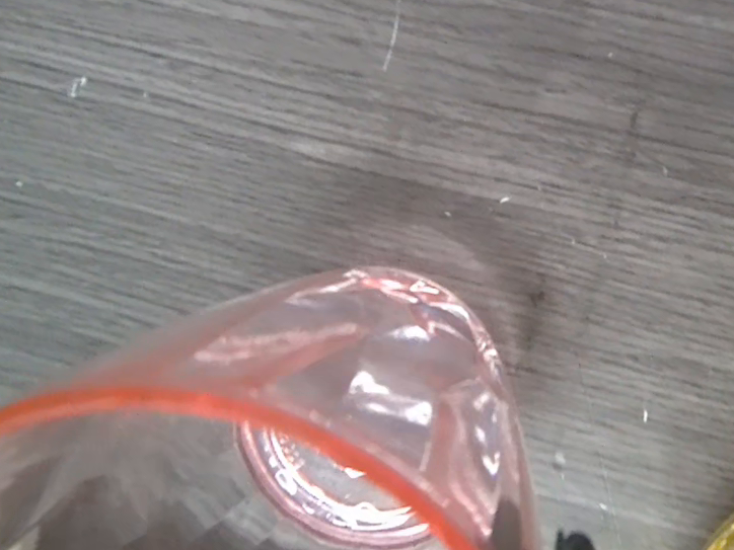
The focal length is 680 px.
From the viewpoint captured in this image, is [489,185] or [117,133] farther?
[117,133]

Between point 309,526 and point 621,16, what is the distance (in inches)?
5.24

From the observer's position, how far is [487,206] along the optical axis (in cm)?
15.6

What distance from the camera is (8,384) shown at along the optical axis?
207mm

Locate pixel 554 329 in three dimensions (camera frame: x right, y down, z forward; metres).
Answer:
(0.043, 0.012, 0.155)

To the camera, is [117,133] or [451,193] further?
[117,133]

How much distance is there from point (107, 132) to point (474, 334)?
0.10m

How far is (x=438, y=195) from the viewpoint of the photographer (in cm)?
15.9

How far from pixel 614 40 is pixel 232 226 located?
9.9 centimetres

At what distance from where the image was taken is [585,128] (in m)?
0.14

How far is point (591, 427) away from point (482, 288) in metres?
0.04

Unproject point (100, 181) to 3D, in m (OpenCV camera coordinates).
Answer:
(-0.060, -0.022, 0.188)

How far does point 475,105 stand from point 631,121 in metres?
0.04

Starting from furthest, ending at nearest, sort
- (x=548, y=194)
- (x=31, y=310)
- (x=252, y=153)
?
(x=31, y=310) → (x=252, y=153) → (x=548, y=194)

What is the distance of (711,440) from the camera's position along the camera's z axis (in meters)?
0.15

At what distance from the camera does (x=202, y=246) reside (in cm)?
18.2

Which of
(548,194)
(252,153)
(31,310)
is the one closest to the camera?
(548,194)

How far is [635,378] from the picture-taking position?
151 mm

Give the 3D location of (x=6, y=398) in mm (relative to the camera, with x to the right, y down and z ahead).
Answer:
(-83, 26, 208)

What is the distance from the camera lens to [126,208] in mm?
187

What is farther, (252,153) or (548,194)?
(252,153)

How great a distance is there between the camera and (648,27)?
136 millimetres

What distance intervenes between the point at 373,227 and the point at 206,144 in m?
0.04
